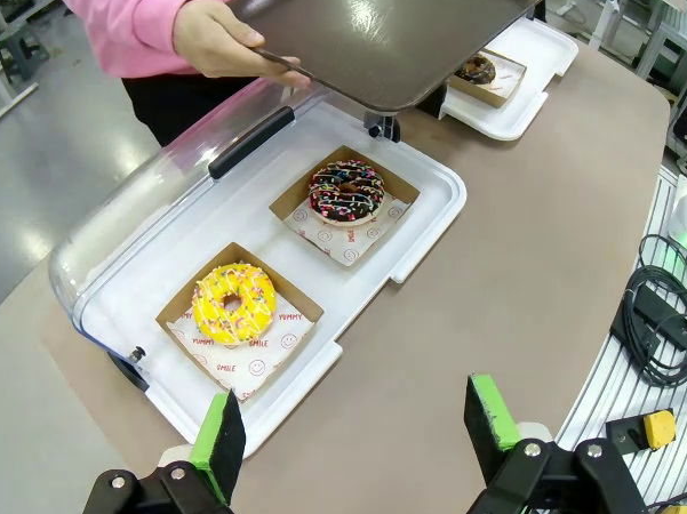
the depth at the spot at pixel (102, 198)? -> 1689 mm
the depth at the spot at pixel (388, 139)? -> 563 mm
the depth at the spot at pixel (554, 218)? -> 533 mm
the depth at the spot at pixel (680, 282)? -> 633 mm
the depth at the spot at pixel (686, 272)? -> 653 mm
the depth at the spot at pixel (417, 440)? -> 396 mm
